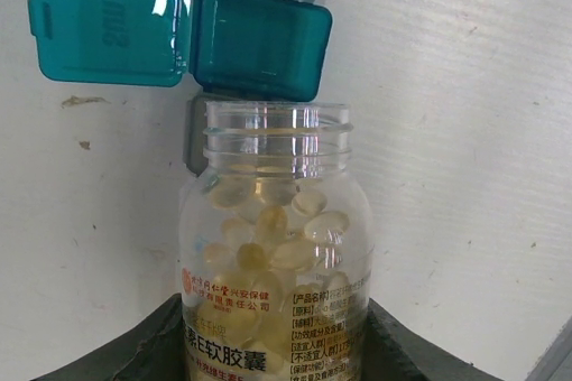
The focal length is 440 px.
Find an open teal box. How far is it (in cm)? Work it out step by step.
Pixel: (259, 43)
Endpoints: (36, 38), (328, 38)
Apparent span = 328 - 36 = 292 px
Actual span ≈ 7.7 cm
Depth = focal length * actual span / apparent span = 440 * 7.7 / 292 = 11.6 cm
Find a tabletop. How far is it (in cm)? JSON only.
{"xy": [500, 110], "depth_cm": 16.0}
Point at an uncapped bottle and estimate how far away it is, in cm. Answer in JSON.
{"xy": [276, 233], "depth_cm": 9.4}
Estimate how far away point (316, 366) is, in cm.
10.5
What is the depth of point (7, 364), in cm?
22.4
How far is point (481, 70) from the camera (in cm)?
15.2
